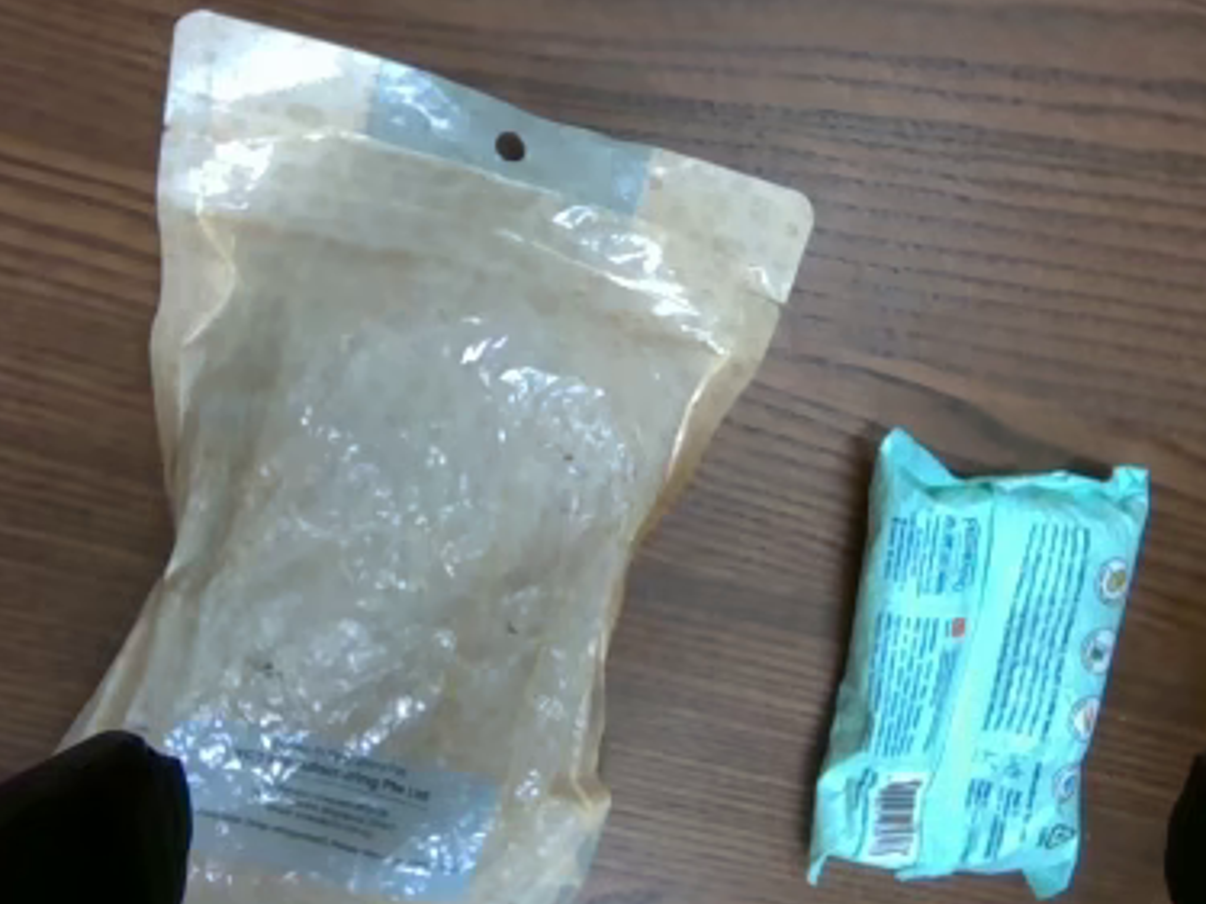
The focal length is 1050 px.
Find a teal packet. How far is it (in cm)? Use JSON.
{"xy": [1001, 551], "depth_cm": 27.5}
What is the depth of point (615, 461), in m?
0.256
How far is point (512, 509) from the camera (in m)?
0.252
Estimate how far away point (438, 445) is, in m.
0.247
